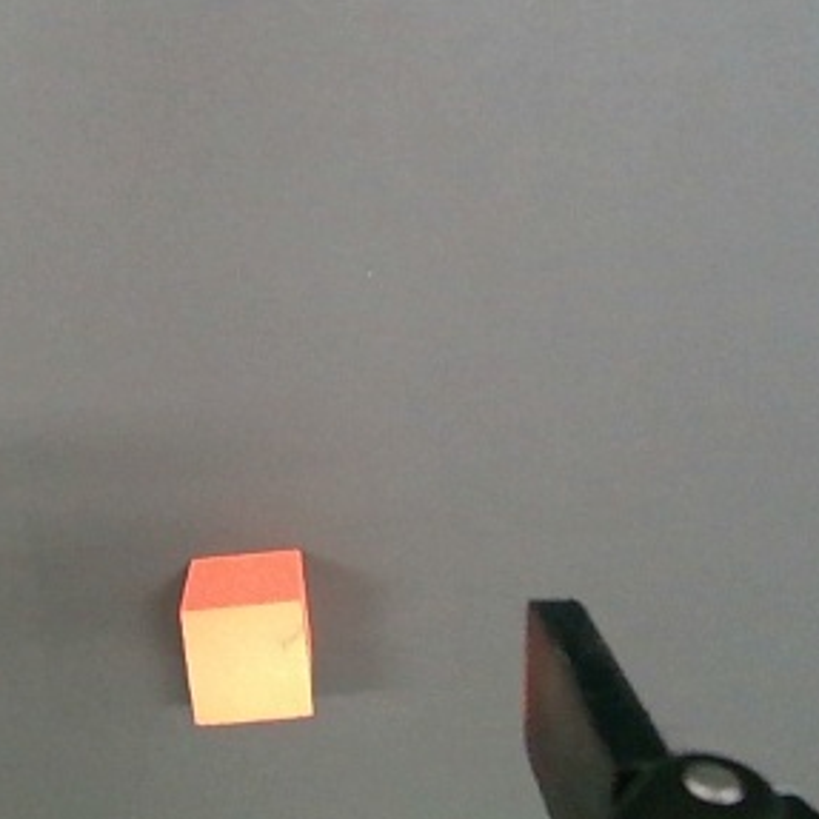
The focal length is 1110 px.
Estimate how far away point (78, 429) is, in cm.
58.8
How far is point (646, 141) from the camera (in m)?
0.554
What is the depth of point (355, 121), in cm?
55.9
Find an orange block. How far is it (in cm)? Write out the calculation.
Position in the image: (241, 600)
Edge pixels: (238, 554), (254, 721)
Apparent span = √((254 - 238)² + (721 - 554)²) = 168 px
True span ≈ 8.3 cm
Depth = focal length · true span / apparent span = 1110 · 8.3 / 168 = 54.8 cm
